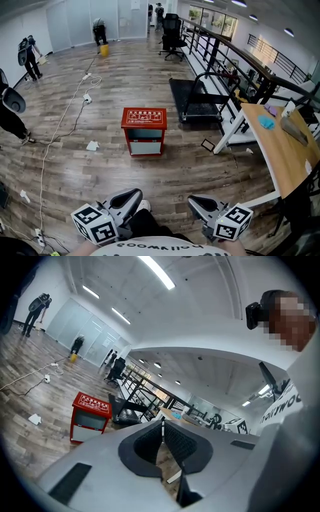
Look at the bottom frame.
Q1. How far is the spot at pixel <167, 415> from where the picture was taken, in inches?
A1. 37.9 inches.

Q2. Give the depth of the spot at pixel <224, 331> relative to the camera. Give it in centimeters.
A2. 122.5 centimeters.

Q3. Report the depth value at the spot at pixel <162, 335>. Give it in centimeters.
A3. 281.1 centimeters.

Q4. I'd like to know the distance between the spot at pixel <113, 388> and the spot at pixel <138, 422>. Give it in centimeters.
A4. 190.5 centimeters.

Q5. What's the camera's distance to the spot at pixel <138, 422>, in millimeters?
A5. 1385 millimeters.

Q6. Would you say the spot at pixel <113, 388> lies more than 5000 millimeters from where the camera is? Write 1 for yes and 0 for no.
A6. 0

